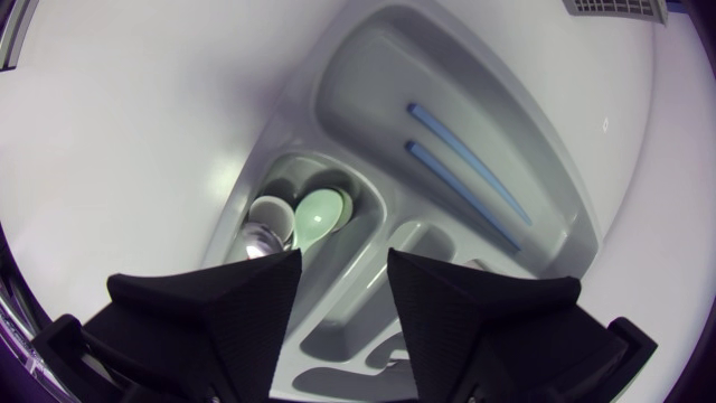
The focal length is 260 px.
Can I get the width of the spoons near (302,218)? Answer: The spoons near (302,218): about 2.4 centimetres.
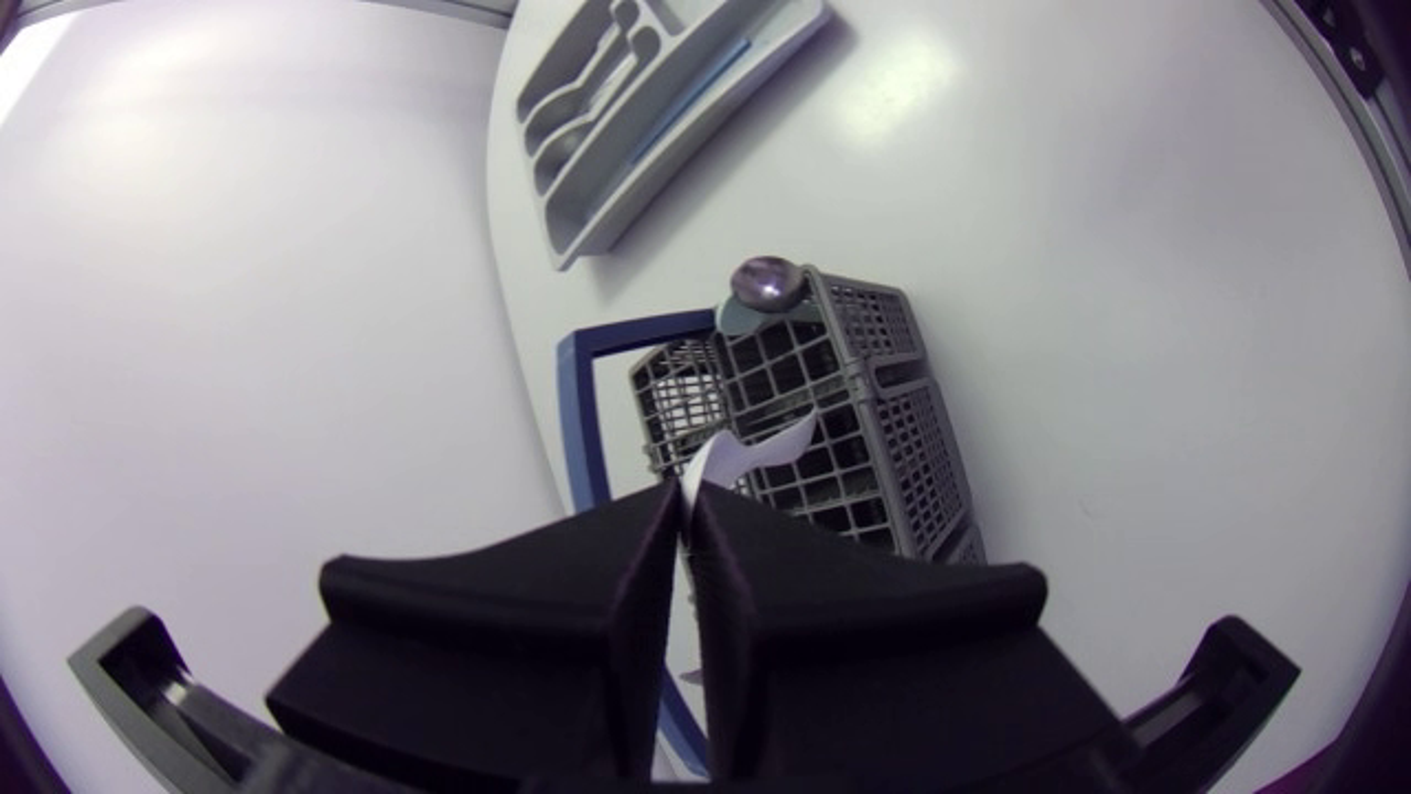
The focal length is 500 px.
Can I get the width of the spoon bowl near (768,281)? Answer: The spoon bowl near (768,281): about 3.4 centimetres.
